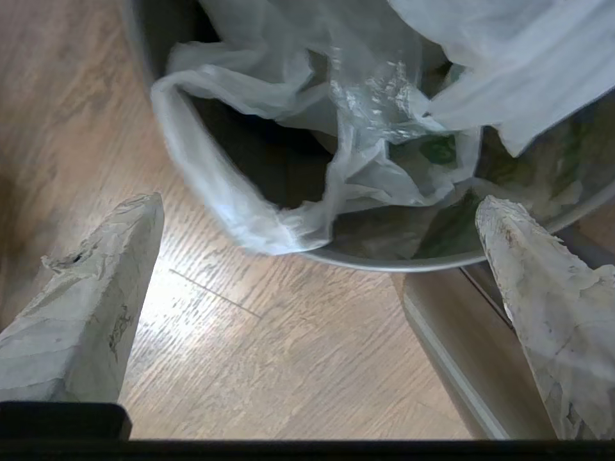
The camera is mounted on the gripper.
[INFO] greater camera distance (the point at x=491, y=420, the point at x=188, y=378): The point at x=188, y=378.
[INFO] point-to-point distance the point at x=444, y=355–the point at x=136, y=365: 388 millimeters.
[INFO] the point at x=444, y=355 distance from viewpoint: 418 millimeters.
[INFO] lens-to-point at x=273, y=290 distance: 508 millimeters.
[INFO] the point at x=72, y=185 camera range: 434 millimeters.
